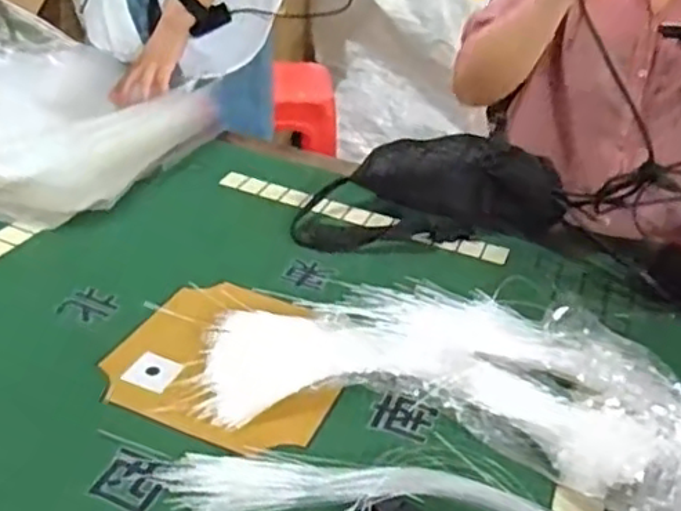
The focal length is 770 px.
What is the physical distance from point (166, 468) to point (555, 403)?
1.098ft

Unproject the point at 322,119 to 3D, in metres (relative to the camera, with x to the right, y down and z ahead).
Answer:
(-0.045, -0.340, 1.920)

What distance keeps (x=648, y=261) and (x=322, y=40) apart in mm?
1848

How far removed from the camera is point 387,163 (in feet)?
3.41

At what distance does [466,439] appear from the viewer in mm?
680

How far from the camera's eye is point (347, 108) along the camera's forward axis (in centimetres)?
258.5

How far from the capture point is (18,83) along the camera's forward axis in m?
1.24

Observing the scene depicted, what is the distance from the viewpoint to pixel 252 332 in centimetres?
75.2

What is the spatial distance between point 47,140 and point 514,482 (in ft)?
2.20

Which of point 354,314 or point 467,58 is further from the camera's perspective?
point 467,58

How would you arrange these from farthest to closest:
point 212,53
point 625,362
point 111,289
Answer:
point 212,53
point 111,289
point 625,362

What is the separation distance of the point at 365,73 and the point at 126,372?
202.3cm

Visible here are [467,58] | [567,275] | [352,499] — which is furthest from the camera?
[467,58]

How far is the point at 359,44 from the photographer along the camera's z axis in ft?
8.44

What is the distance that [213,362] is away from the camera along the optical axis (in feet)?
2.37

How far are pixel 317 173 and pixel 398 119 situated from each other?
147.7 cm

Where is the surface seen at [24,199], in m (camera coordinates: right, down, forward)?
(-0.383, -0.068, 0.926)

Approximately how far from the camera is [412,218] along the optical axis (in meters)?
1.00

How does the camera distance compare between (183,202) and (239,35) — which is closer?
(183,202)

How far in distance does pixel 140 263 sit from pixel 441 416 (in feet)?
1.32

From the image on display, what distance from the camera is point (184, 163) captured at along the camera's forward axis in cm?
109.3

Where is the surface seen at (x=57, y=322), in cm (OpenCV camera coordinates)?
(-28.4, 6.7, 77.3)

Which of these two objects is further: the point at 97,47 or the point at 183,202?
the point at 97,47
